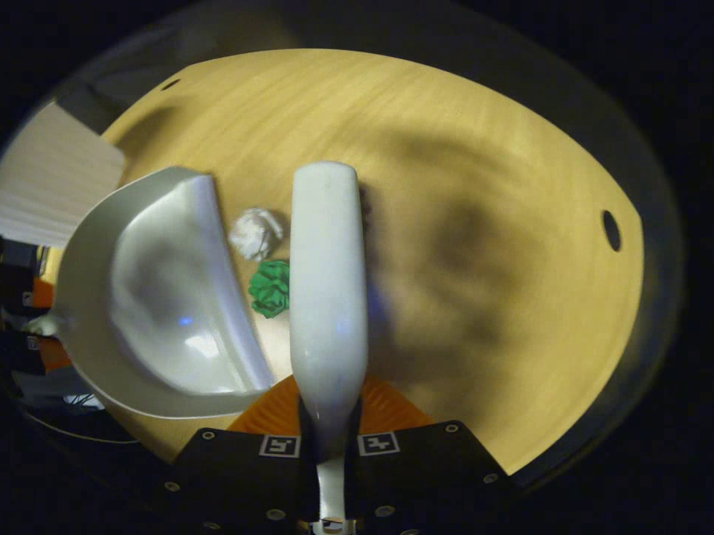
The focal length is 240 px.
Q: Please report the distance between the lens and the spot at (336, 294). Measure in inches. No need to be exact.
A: 4 inches
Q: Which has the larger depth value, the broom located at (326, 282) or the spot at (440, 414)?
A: The spot at (440, 414)
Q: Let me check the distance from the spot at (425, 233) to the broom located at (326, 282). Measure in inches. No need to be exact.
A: 4 inches
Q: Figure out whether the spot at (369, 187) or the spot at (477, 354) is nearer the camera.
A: The spot at (477, 354)
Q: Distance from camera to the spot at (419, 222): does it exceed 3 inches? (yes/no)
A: Yes
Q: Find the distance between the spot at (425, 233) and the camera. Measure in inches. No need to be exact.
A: 7 inches
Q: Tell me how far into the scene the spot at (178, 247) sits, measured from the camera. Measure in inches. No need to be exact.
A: 7 inches
